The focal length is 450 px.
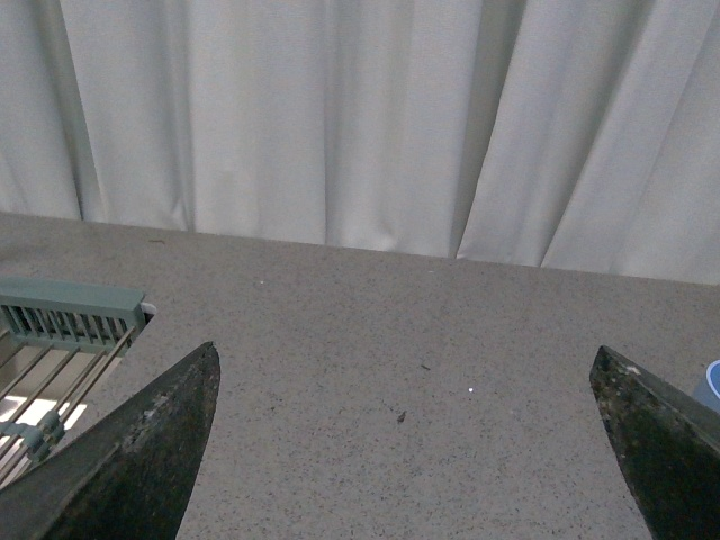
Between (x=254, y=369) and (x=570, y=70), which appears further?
(x=570, y=70)

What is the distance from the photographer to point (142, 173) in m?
0.654

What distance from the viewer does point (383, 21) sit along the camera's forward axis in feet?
1.729

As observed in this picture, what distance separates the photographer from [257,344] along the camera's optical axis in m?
0.497

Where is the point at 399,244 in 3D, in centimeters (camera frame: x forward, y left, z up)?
(68.3, -6.2, 4.8)

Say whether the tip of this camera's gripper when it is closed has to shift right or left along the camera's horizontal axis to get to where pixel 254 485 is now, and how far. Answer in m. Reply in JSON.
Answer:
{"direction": "left", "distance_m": 0.093}

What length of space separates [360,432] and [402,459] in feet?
0.146

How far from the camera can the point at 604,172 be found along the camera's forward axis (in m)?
0.580

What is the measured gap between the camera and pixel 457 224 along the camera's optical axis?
667mm

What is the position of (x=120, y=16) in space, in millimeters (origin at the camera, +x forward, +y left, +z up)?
(538, 289, 315)

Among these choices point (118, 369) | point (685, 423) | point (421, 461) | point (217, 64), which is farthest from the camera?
point (217, 64)

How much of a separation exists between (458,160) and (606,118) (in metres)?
0.182

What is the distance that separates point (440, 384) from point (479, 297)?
6.85 inches

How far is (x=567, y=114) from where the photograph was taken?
56.2 centimetres

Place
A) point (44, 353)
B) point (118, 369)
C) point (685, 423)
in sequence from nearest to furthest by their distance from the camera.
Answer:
point (685, 423)
point (118, 369)
point (44, 353)

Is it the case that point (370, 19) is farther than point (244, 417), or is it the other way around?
point (370, 19)

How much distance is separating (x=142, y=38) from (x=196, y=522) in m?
0.551

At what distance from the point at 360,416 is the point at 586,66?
48.2 cm

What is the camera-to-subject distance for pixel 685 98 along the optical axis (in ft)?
1.753

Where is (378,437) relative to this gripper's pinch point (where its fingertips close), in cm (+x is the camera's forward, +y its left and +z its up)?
(30.4, -0.9, -12.4)

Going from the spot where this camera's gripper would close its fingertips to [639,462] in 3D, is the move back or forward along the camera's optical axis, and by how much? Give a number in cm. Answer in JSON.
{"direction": "back", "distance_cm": 1.8}

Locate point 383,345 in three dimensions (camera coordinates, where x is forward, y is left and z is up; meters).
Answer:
(0.507, -0.027, -0.078)

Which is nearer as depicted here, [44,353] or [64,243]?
[44,353]

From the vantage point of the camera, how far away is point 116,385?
1.443 feet

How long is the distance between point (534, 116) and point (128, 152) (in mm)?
552

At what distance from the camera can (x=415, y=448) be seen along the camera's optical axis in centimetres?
39.8

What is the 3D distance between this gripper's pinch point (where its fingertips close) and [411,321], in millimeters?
450
